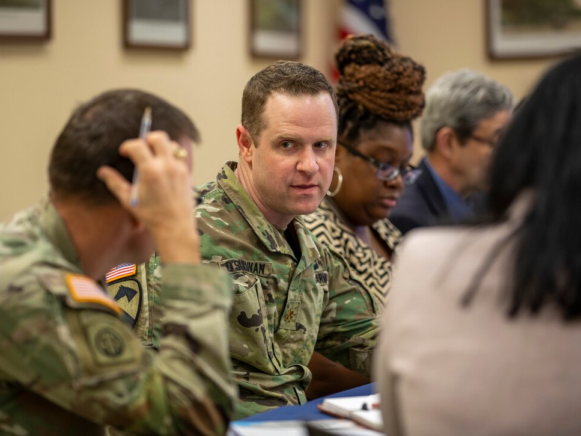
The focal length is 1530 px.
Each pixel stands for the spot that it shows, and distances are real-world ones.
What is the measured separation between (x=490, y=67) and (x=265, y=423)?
338 inches

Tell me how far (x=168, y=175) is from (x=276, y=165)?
1.98 meters

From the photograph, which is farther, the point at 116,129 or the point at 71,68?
the point at 71,68

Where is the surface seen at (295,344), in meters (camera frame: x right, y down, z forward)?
(0.01, 0.38, 4.59)

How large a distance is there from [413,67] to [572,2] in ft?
16.4

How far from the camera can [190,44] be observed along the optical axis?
911cm

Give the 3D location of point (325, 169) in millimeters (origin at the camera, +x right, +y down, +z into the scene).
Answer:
(113, -155, 4872)

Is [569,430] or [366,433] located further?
[366,433]

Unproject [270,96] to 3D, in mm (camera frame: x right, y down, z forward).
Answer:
(-62, -378, 4761)

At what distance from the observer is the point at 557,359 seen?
2290 millimetres

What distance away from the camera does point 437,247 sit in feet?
7.99

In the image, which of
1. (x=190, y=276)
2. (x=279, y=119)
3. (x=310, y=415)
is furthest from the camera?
(x=279, y=119)

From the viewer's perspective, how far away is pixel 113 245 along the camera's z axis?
9.61 ft

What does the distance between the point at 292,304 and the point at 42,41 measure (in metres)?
3.46

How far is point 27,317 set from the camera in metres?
2.56

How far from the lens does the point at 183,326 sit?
106 inches

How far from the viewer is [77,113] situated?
2.89 metres

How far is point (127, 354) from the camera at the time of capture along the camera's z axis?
2.67m

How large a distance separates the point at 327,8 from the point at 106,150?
8.76 metres

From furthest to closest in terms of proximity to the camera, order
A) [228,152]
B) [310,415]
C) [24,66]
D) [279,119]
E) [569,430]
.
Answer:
[228,152] → [24,66] → [279,119] → [310,415] → [569,430]

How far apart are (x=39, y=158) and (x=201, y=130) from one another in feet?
6.08

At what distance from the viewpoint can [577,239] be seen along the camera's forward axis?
7.37ft

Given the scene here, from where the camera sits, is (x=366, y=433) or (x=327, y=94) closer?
(x=366, y=433)
